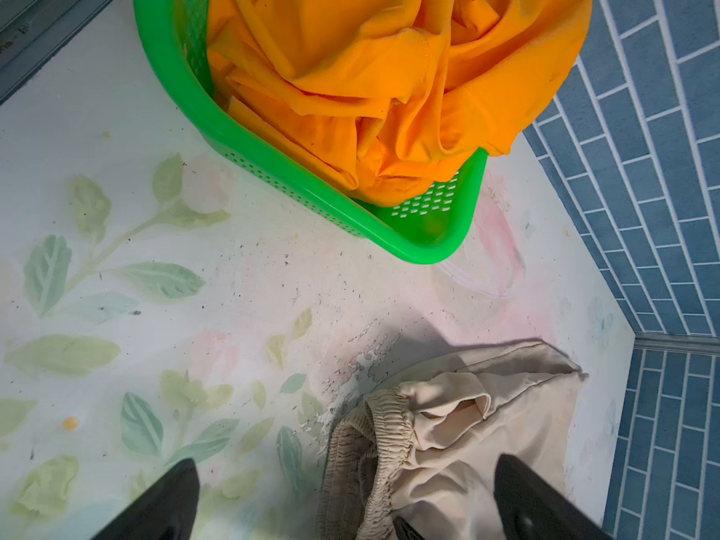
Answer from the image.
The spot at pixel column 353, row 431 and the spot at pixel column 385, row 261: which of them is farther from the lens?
The spot at pixel column 385, row 261

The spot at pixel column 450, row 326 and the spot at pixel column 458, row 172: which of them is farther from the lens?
The spot at pixel column 450, row 326

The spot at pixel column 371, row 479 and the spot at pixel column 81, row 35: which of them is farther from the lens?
The spot at pixel column 371, row 479

